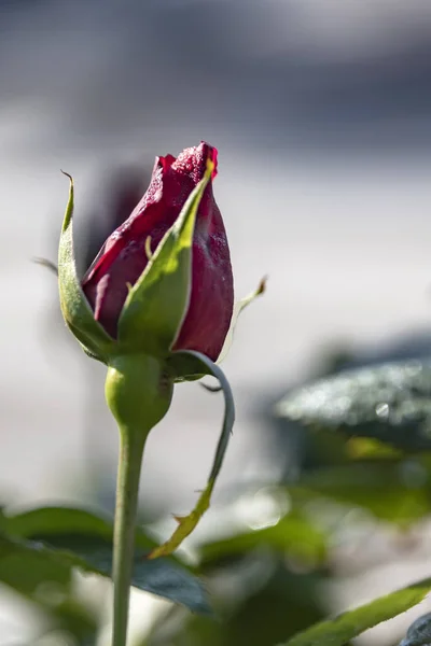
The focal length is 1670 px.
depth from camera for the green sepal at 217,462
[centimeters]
approximately 28.8 cm
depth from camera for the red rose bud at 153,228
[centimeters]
approximately 31.1 cm
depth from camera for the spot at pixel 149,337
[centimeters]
approximately 30.5 cm
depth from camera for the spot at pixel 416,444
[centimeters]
approximately 40.9 cm
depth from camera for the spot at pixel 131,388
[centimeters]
approximately 30.6 cm
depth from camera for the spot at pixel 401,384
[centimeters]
approximately 42.9 cm
